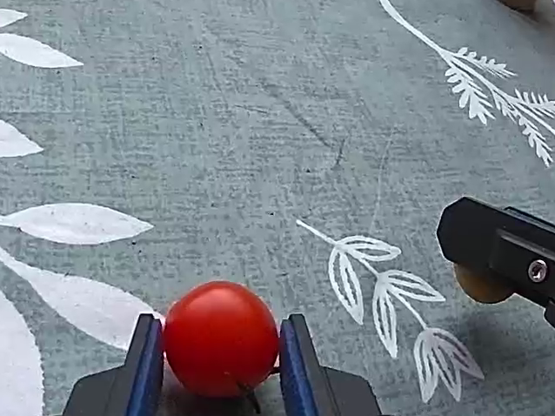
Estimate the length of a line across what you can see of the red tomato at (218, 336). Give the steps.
Actual size ≈ 2.7 cm
Endpoints: (194, 288), (246, 391)
Apparent size = √((246 − 194)² + (391 − 288)²) = 115 px
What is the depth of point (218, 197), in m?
0.17
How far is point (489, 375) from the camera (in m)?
0.15
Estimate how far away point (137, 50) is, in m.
0.21
